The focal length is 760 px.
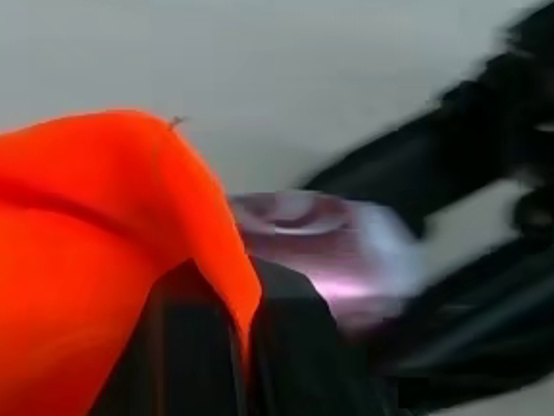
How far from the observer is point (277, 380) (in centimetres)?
6.8

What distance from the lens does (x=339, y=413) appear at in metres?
0.07

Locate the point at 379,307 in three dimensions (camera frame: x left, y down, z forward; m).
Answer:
(-0.016, 0.016, 0.125)

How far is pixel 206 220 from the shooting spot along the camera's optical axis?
8.8cm

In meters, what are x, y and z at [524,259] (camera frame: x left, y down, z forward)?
(-0.042, 0.009, 0.139)

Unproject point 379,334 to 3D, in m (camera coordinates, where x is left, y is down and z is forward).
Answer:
(-0.016, 0.020, 0.126)

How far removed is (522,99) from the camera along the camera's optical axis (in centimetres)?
18.0

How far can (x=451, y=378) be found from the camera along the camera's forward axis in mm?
130

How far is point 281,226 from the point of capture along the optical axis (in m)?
0.13

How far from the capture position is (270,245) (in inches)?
4.90

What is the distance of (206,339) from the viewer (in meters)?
0.07

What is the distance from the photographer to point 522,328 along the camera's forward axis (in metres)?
0.13
